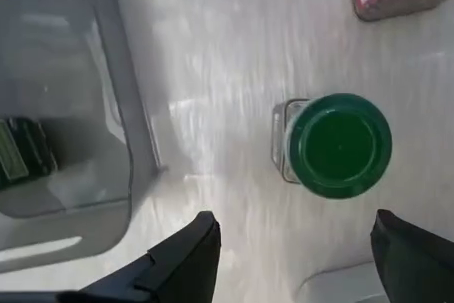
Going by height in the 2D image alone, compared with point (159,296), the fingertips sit higher.
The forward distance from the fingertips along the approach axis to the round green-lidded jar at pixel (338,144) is 25 mm.
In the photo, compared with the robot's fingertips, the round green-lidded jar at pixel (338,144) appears higher.
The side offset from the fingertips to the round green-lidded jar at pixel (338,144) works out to 18 mm right.
